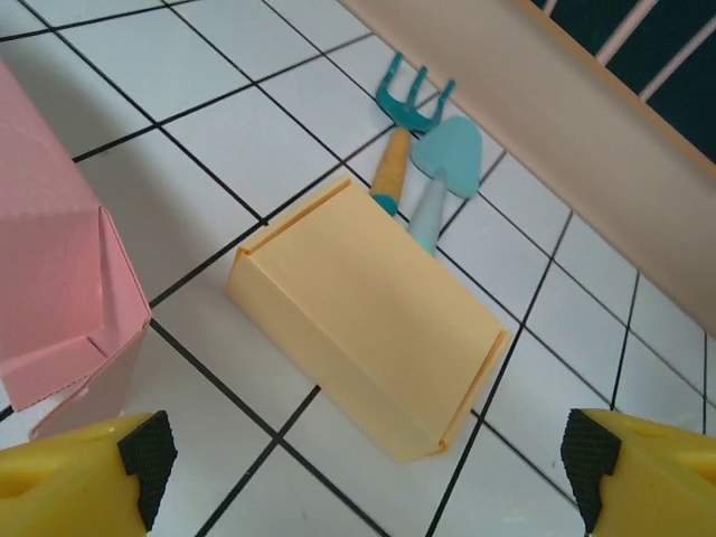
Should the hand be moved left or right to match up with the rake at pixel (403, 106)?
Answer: right
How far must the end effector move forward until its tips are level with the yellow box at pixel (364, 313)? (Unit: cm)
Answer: 14.3
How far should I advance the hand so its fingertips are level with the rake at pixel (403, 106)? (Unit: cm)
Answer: 39.4
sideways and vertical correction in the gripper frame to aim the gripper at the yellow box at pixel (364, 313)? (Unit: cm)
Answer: 0.1 right, 5.8 down
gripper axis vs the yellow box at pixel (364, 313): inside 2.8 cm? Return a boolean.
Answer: False
